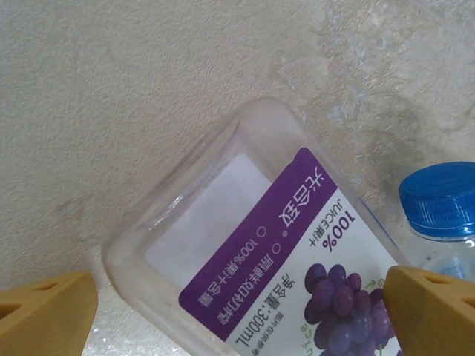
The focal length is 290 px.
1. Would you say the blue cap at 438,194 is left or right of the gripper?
right
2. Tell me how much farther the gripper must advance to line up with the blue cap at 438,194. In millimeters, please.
26
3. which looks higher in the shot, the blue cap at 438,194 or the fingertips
the blue cap at 438,194
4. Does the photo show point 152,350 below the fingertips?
yes
